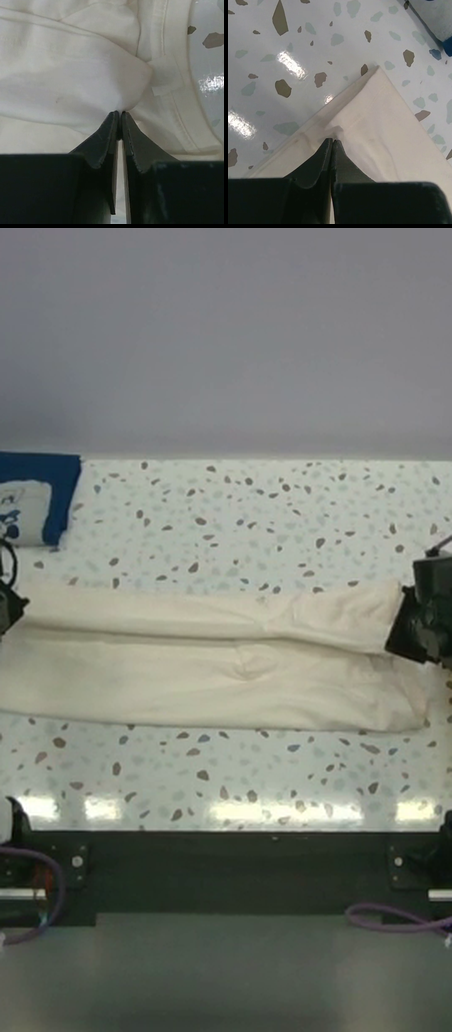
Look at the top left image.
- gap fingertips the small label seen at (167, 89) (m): 0.063
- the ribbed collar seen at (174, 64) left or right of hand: right
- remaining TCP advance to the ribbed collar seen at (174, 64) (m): 0.054
